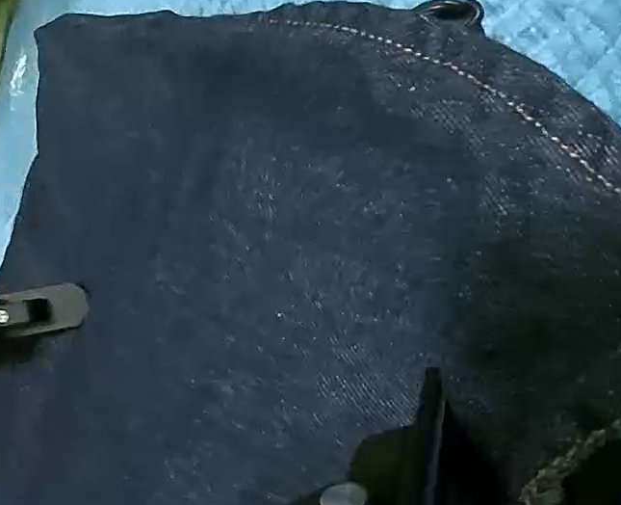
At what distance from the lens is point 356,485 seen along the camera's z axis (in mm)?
83

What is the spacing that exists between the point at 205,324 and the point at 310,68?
8.8cm

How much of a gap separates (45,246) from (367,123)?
0.187 metres

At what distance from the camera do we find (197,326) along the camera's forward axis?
194 mm

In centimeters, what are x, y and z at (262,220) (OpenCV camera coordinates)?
(-1.5, -1.0, 18.8)

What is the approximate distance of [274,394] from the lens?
16.2cm

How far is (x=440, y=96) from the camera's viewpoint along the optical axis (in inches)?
5.79

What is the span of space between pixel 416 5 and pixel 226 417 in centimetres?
14.0

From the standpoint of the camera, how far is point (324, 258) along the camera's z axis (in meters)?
0.164

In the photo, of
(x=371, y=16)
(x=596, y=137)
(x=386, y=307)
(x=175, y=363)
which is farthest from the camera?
(x=175, y=363)

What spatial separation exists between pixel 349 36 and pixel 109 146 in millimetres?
152

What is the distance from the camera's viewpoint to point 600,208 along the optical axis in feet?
0.368

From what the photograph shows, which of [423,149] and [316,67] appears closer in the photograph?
[423,149]

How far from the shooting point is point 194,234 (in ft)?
0.696

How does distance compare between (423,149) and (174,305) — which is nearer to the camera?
(423,149)

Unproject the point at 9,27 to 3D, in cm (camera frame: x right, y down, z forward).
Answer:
(-46.3, -30.9, 74.5)

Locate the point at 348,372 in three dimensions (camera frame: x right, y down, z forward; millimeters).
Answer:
(9, 30, 147)

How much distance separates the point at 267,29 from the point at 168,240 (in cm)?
8.5

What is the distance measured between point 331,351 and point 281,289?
28 mm

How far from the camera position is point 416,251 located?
0.143 m

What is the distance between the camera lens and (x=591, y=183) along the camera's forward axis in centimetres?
11.4

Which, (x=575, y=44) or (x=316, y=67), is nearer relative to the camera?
(x=575, y=44)

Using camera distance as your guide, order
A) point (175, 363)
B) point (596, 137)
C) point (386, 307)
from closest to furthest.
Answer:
1. point (596, 137)
2. point (386, 307)
3. point (175, 363)
